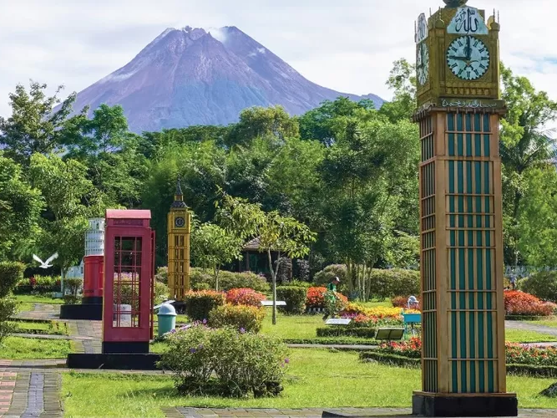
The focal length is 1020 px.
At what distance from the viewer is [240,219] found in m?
32.3

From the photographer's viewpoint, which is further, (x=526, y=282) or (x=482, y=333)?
(x=526, y=282)

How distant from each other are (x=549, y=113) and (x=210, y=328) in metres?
39.6

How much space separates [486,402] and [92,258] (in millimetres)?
20080

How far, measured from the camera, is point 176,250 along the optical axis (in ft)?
109

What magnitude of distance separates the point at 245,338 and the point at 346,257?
27.8 metres

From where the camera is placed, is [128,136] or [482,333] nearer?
[482,333]

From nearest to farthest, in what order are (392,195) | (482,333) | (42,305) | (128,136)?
(482,333) → (42,305) → (392,195) → (128,136)

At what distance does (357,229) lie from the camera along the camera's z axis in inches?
1614

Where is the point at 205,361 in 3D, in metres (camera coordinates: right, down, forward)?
(-1.00, 2.10, 14.03)

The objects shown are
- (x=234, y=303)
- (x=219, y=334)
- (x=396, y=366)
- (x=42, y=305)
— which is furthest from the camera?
(x=42, y=305)

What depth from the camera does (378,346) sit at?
22418mm

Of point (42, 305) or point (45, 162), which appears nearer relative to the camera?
point (42, 305)

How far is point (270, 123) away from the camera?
223 feet

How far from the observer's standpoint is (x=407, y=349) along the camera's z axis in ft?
64.5

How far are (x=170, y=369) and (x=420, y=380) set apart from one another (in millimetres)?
3986

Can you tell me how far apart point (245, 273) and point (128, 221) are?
25.4 metres

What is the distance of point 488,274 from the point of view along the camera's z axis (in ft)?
39.1

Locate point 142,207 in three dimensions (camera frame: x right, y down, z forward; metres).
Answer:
(-7.53, -0.07, 56.32)

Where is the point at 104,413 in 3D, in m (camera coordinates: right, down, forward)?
(-1.95, 2.29, 11.43)

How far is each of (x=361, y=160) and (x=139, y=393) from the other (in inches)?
1192

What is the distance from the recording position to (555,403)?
13505 millimetres

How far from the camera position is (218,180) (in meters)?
52.8
